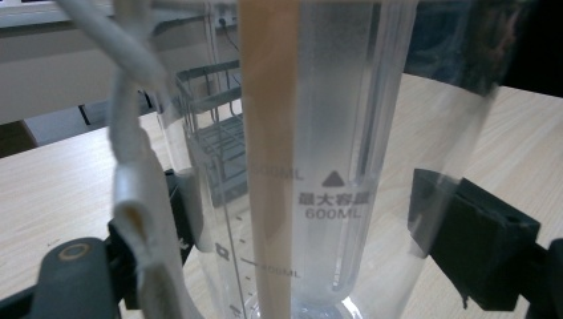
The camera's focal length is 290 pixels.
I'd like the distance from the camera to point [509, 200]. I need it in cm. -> 25.3
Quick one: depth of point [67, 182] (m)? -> 0.313
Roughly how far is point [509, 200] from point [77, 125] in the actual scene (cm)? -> 232.1
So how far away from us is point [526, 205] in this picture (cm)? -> 24.6
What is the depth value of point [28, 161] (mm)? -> 347
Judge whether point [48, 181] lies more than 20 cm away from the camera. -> Yes
